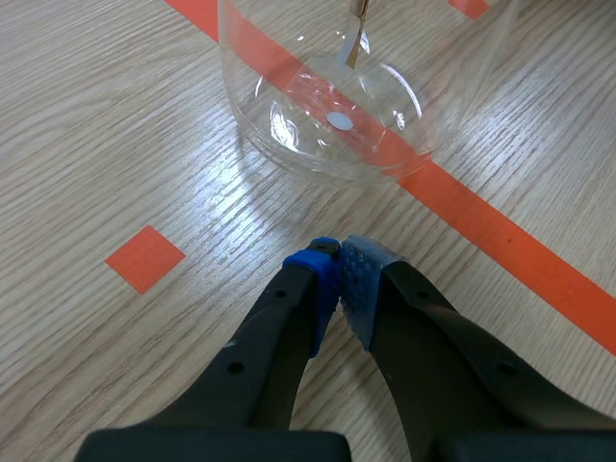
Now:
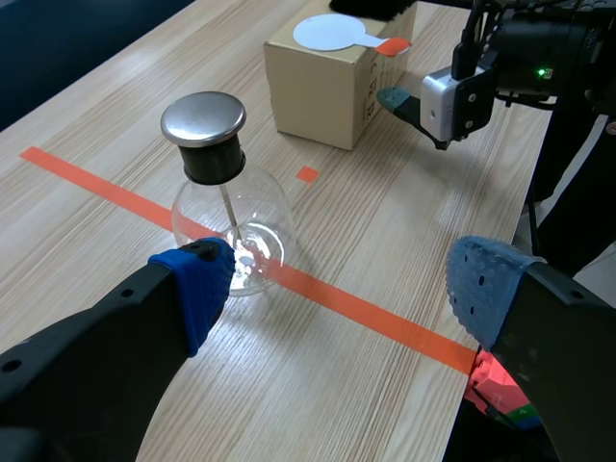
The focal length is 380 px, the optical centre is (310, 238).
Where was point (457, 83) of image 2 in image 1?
out of view
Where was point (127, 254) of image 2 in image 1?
[109, 48]
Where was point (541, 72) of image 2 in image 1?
out of view
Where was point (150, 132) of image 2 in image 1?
out of view
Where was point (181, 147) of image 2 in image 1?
out of view
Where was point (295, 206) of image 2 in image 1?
[446, 52]
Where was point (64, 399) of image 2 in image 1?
on the gripper
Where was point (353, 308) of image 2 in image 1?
[549, 277]
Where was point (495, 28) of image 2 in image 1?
out of view
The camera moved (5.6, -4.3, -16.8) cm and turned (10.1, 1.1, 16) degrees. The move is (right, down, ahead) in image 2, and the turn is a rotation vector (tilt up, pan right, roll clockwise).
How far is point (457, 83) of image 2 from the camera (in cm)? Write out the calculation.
Match in image 1: out of view, so can't triangulate
Estimated depth ≈ 24.0 cm
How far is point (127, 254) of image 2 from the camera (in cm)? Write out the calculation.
Match in image 1: (109, 48)
Lens distortion: small
Without the rotation = (109, 48) rotated by (-10.1, -1.1, -16) degrees = (77, 182)
Disparity in y = 182 − 254 = -72 px
Pixels from centre = 182 − 238 = -56 px
Depth = (focal length × move down − pixels from centre × move ahead) / disparity = (380 × (-4.3) − (-56) × (-16.8)) / (-72) = (-1634 − 940.8) / (-72) = -2574.8 / (-72) = 35.8 cm
